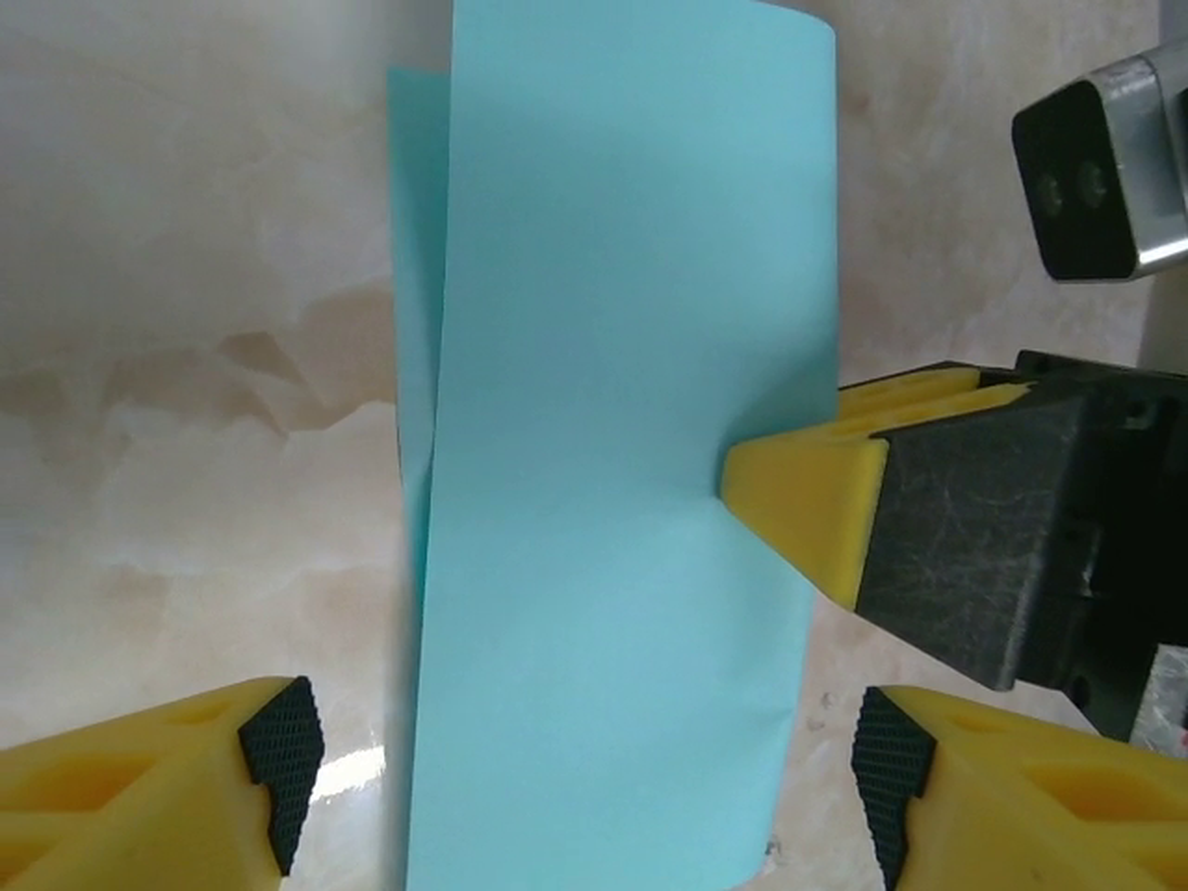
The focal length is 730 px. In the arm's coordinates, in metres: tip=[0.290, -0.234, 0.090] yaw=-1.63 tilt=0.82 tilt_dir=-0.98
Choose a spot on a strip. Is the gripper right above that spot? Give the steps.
Strip: pixel (615, 464)
Spot straight below the gripper: (347, 616)
Gap right in the image ≈ 0.054 m
Gap up in the image ≈ 0.031 m
Image right, in the arm's axes = (cos(yaw), sin(yaw)) = (cos(-1.63), sin(-1.63)) = (-0.059, -0.998)
Image up, in the arm's axes = (-sin(yaw), cos(yaw)) = (0.998, -0.059)
Move = gap right × image right + gap up × image up = 0.054 × (-0.059, -0.998) + 0.031 × (0.998, -0.059) = (0.028, -0.056) m
Target = tip + move = (0.290, -0.234) + (0.028, -0.056) = (0.318, -0.290) m
Distance to move = √(0.028² + (-0.056)²) = 0.063 m
Lined up (within 0.02 m)? 0.063 ≥ 0.02, so no
